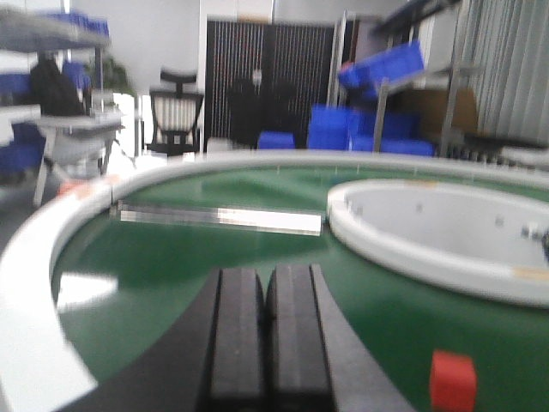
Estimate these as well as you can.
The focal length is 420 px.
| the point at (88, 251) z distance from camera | 69.0 centimeters |
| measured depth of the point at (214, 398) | 7.5 centimeters |
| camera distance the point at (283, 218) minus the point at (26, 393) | 60.9 centimeters |
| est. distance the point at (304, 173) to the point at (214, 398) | 141.8 centimeters |
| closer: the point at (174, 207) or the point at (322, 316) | the point at (322, 316) |
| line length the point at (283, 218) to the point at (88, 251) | 40.8 centimeters |
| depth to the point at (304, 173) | 148.2 centimeters |
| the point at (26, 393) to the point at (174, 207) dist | 64.9 centimeters |
